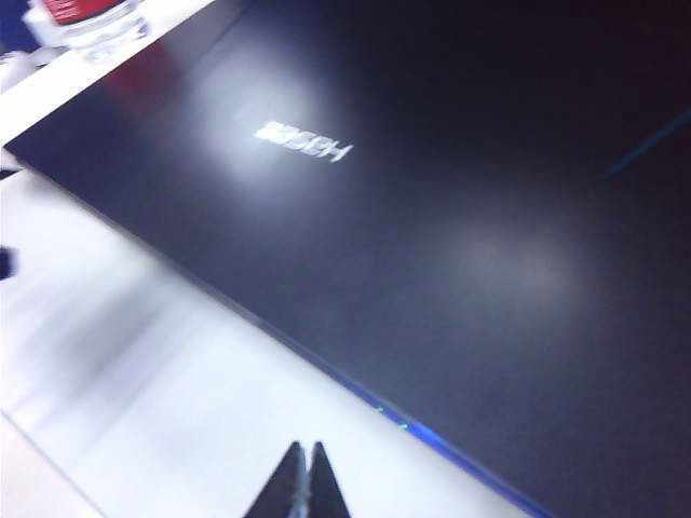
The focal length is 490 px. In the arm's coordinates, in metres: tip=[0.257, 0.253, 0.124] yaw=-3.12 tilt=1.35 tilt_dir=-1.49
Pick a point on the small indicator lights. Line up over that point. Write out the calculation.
Small indicator lights: at (380, 409)
Going straight down, the gripper lands at: (349, 507)
Error right in the image ≈ 0.008 m
Error up in the image ≈ 0.027 m
Image right, in the arm's axes = (cos(yaw), sin(yaw)) = (cos(-3.12), sin(-3.12)) = (-1.000, -0.022)
Image up, in the arm's axes = (-sin(yaw), cos(yaw)) = (0.022, -1.000)
Move = error right × image right + error up × image up = 0.008 × (-1.000, -0.022) + 0.027 × (0.022, -1.000) = (-0.007, -0.027) m
Goal = tip + move = (0.257, 0.253) + (-0.007, -0.027) = (0.250, 0.226) m
Distance to move = √((-0.007)² + (-0.027)²) = 0.028 m
Lined up before moving (within 0.02 m)? 0.028 ≥ 0.02, so no
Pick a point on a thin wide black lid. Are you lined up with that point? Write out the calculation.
Thin wide black lid: at (433, 194)
Going straight down, the gripper lands at: (349, 507)
Error right in the image ≈ 0.031 m
Error up in the image ≈ 0.102 m
Image right, in the arm's axes = (cos(yaw), sin(yaw)) = (cos(-3.12), sin(-3.12)) = (-1.000, -0.022)
Image up, in the arm's axes = (-sin(yaw), cos(yaw)) = (0.022, -1.000)
Move = error right × image right + error up × image up = 0.031 × (-1.000, -0.022) + 0.102 × (0.022, -1.000) = (-0.029, -0.103) m
Goal = tip + move = (0.257, 0.253) + (-0.029, -0.103) = (0.228, 0.150) m
Distance to move = √((-0.029)² + (-0.103)²) = 0.107 m
Lined up (within 0.02 m)? 0.107 ≥ 0.02, so no
